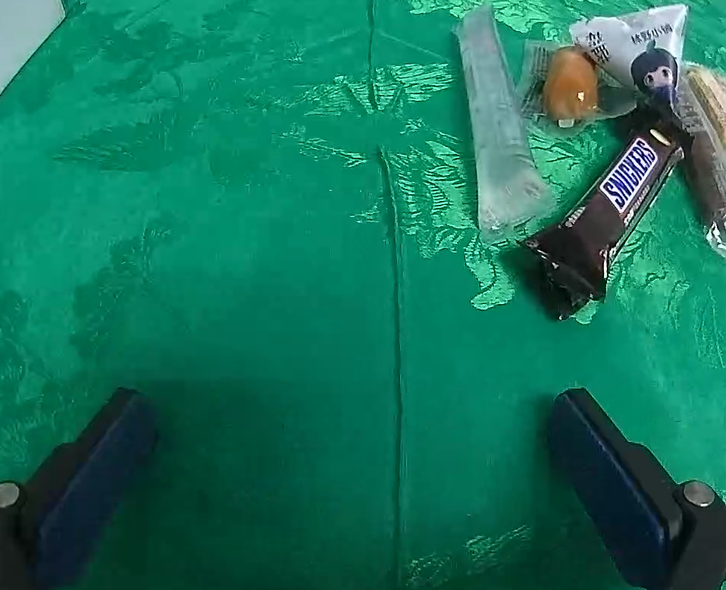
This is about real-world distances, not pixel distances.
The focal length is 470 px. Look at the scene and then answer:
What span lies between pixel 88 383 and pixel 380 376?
0.082 metres

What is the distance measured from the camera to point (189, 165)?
15.9 cm

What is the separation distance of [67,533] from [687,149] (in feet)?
0.784

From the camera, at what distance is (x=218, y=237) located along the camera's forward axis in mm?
141

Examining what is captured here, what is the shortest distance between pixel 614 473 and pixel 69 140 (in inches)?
8.85

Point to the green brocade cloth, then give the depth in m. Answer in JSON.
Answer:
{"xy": [228, 208], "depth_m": 0.148}

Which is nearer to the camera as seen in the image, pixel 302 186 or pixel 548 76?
pixel 302 186

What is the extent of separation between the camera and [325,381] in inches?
4.67

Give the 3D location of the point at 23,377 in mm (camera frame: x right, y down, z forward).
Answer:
(-102, 27, 112)

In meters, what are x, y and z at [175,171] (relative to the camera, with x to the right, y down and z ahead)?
(-0.069, -0.045, 0.157)

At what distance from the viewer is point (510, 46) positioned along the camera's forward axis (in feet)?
0.698

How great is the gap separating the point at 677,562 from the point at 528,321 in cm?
8.5

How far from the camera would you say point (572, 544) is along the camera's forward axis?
9.6 cm

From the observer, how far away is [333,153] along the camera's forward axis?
0.534 feet

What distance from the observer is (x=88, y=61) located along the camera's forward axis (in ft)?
0.676

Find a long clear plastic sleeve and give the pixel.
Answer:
(497, 128)

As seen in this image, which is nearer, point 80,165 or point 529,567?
point 529,567

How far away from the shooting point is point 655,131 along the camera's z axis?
0.153 m

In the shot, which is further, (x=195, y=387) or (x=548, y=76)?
(x=548, y=76)
